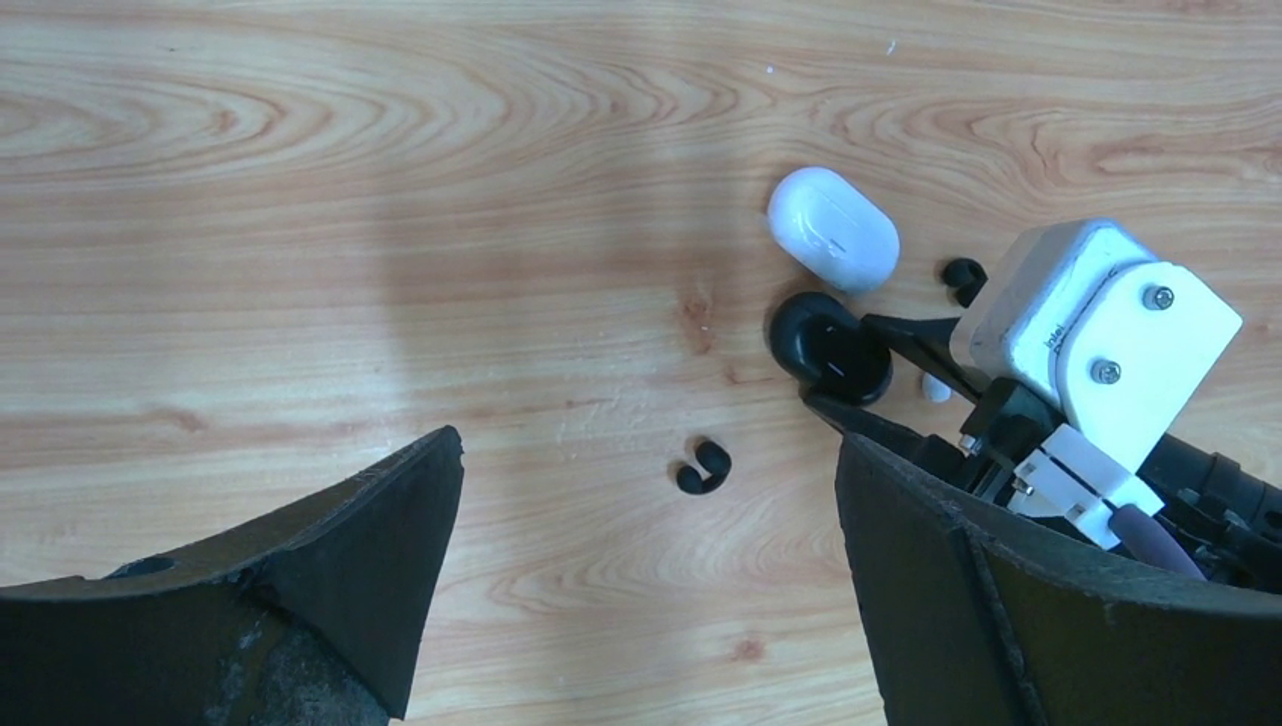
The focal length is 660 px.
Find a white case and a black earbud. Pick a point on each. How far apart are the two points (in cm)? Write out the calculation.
White case: at (832, 229), depth ≈ 28.6 cm
Black earbud: at (700, 468), depth ≈ 31.1 cm
Gap across the image ≈ 12.2 cm
Depth gap = 31.1 - 28.6 = 2.5 cm
Distance = √(gap across the image² + depth gap²) = √(12.2² + 2.5²) = 12.5 cm
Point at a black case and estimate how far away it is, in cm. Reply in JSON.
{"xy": [823, 345], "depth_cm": 29.6}
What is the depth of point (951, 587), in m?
0.090
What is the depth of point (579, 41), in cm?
27.1
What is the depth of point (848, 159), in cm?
31.0
